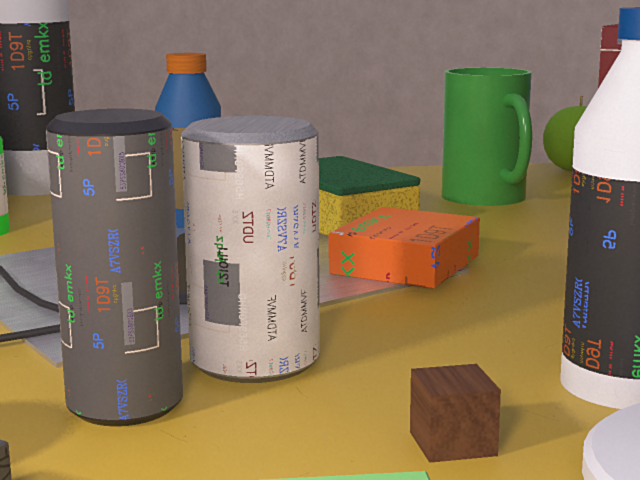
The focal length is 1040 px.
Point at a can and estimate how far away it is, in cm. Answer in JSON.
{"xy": [252, 246], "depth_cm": 48.3}
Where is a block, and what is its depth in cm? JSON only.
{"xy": [454, 412], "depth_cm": 41.9}
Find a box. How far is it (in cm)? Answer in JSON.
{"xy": [404, 246], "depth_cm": 64.3}
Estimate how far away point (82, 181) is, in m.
0.43
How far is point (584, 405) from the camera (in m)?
0.48
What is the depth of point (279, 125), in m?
0.50
